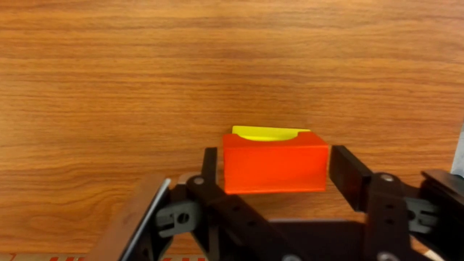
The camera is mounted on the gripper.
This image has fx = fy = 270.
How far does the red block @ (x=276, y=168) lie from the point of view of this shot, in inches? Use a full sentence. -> The red block @ (x=276, y=168) has a depth from the camera of 6.1 in.
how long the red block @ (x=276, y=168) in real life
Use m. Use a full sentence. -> Tip to tip, the red block @ (x=276, y=168) measures about 0.060 m.
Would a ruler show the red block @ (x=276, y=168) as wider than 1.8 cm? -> Yes
